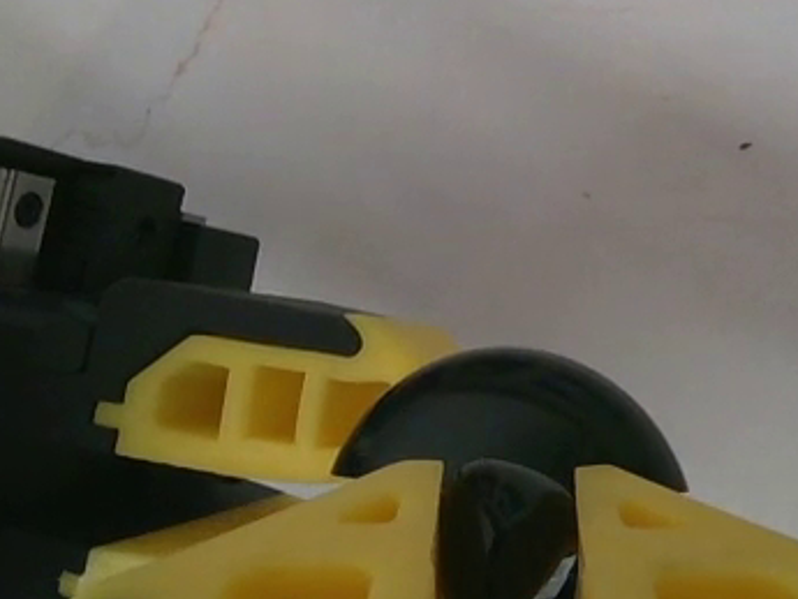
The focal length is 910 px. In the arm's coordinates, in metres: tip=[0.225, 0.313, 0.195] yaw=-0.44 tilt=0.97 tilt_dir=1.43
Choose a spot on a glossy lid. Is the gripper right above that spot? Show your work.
Glossy lid: at (505, 419)
Where the gripper would land: (512, 513)
Error right in the image ≈ -0.006 m
Error up in the image ≈ 0.013 m
Image right, in the arm's axes = (cos(yaw), sin(yaw)) = (cos(-0.44), sin(-0.44)) = (0.905, -0.426)
Image up, in the arm's axes = (-sin(yaw), cos(yaw)) = (0.426, 0.905)
Move = error right * image right + error up * image up = -0.006 * (0.905, -0.426) + 0.013 * (0.426, 0.905) = (0.000, 0.014) m
Target = tip + move = (0.225, 0.313) + (0.000, 0.014) = (0.225, 0.327) m
Length of the move = sqrt(0.000^2 + 0.014^2) = 0.014 m
Lined up (within 0.02 m)? 0.014 < 0.02, so yes
